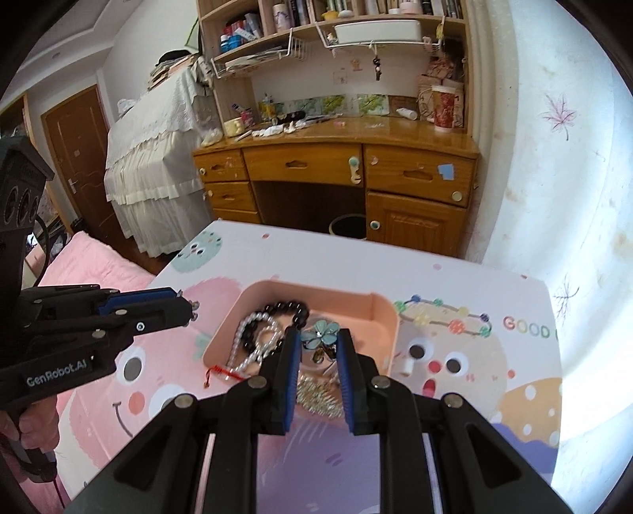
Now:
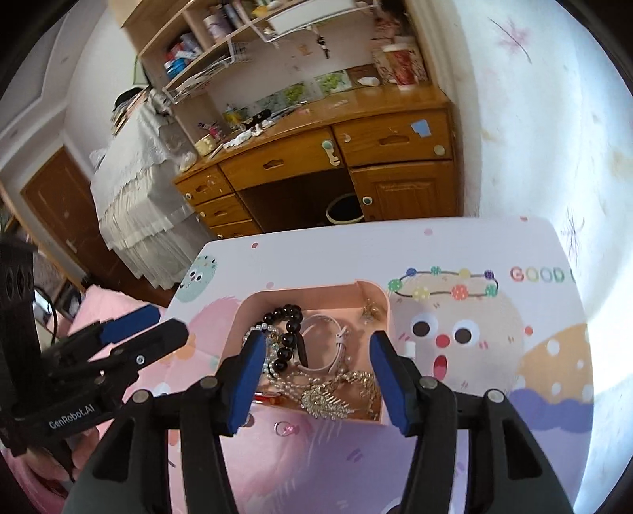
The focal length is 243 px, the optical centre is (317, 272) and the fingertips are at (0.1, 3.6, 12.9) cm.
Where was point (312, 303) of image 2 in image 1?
[319, 304]
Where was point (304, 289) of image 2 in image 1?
[314, 289]
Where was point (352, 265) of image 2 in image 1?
[364, 278]
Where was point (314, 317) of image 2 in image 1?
[318, 318]
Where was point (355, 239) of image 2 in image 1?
[369, 256]
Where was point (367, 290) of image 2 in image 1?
[378, 304]
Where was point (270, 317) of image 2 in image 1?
[272, 308]
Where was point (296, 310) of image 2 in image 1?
[302, 307]
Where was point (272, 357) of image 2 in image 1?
[268, 347]
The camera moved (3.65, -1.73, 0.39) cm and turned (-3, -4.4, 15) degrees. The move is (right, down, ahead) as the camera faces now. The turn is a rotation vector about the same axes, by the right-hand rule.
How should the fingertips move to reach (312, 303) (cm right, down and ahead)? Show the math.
In image 1: (319, 304)
Lens distortion: small
Corrected for the turn = (319, 304) rotated by (3, 4.4, -15) degrees = (344, 287)
Shift in x = 344 - 312 = 32 px
Pixels from centre = 344 - 317 = 27 px
Depth = (focal length * move right - pixels from centre * move ahead) / shift = (243 * 3.65 - 27 * 0.39) / 32 = (886.95 - 10.53) / 32 = 876.42 / 32 = 27.4 cm
Right of the camera = (x - centre x) * depth / focal length = (312 - 317) * 27.4 / 243 = -0.6 cm
Down from the camera = (y - centre y) * depth / focal length = (303 - 272) * 27.4 / 243 = 3.5 cm
From the fingertips = (right, down, depth) - fingertips = (-0.6, 3.5, 27.4) - (0.1, 3.6, 12.9) = (-0.7, -0.1, 14.5) cm
If I closed now, would that point be between the fingertips? no
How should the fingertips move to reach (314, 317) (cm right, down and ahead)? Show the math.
In image 1: (318, 318)
Lens distortion: small
Corrected for the turn = (318, 318) rotated by (3, 4.4, -15) degrees = (347, 301)
Shift in x = 347 - 314 = 33 px
Pixels from centre = 347 - 317 = 30 px
Depth = (focal length * move right - pixels from centre * move ahead) / shift = (243 * 3.65 - 30 * 0.39) / 33 = (886.95 - 11.7) / 33 = 875.25 / 33 = 26.5 cm
Right of the camera = (x - centre x) * depth / focal length = (314 - 317) * 26.5 / 243 = -0.3 cm
Down from the camera = (y - centre y) * depth / focal length = (317 - 272) * 26.5 / 243 = 4.9 cm
From the fingertips = (right, down, depth) - fingertips = (-0.3, 4.9, 26.5) - (0.1, 3.6, 12.9) = (-0.4, 1.3, 13.6) cm
If I closed now, would that point be between the fingertips? no
